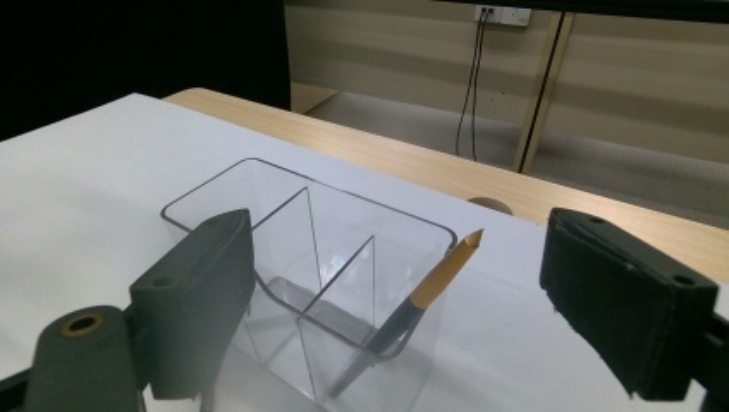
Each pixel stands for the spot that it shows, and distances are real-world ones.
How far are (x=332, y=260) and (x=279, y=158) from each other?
219mm

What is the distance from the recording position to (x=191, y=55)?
42.86 inches

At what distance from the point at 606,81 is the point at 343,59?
0.99 m

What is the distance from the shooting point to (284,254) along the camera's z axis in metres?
0.20

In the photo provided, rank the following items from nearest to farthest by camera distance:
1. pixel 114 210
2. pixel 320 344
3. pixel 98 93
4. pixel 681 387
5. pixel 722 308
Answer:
pixel 681 387
pixel 320 344
pixel 722 308
pixel 114 210
pixel 98 93

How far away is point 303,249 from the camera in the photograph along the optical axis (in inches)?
8.34

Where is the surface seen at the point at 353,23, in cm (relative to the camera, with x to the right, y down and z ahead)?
(-4.2, -72.8, 148.6)

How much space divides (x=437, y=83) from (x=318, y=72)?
1.875 ft

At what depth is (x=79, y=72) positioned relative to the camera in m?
0.86

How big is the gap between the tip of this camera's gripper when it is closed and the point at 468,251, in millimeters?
24

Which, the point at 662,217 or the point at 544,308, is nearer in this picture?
the point at 544,308

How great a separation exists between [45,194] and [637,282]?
46.8 centimetres

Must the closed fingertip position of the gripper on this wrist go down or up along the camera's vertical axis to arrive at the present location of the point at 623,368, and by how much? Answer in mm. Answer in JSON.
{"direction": "down", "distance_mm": 26}

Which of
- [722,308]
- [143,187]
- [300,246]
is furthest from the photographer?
[143,187]

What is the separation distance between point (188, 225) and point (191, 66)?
1088mm

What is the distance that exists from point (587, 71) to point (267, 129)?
113.1 centimetres

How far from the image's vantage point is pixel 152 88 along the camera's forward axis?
1.02 m

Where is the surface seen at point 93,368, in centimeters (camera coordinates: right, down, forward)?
(-3.5, 2.1, 4.8)

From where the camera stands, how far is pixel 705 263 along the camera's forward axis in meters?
0.30

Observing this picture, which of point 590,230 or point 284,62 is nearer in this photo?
point 590,230

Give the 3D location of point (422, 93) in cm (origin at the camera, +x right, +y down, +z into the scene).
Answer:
(23.5, -45.0, 150.4)

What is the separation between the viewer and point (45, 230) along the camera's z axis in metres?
0.32

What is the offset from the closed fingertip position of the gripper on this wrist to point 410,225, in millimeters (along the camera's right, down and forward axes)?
(12, 3, 60)

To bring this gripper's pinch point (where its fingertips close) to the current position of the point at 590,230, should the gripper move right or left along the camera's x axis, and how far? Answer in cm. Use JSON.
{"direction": "right", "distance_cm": 4.0}

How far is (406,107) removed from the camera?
81.69 inches

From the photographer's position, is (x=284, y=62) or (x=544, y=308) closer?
(x=544, y=308)

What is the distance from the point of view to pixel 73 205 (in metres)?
0.35
